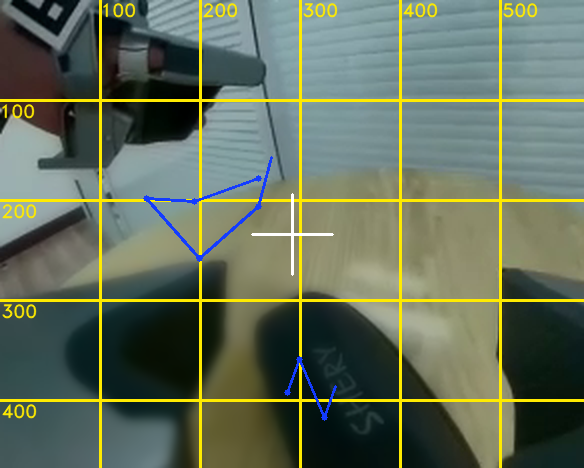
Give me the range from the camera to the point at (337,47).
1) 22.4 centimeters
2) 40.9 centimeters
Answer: 2)
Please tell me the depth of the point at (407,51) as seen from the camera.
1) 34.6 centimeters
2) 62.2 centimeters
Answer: 1)
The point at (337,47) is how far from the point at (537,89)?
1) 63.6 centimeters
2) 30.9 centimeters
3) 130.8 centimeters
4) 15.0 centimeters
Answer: 2)
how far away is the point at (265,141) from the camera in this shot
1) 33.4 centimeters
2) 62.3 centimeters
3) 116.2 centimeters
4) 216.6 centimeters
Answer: 2)
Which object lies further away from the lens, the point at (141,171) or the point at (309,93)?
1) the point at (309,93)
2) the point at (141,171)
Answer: 2)
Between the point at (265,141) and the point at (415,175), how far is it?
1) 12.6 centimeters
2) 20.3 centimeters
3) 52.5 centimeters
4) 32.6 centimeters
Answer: 4)
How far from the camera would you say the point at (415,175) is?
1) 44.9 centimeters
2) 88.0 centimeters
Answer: 1)
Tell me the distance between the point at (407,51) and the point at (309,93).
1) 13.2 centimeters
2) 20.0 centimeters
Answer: 2)
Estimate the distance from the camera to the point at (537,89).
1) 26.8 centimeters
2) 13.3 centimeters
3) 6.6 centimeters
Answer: 1)
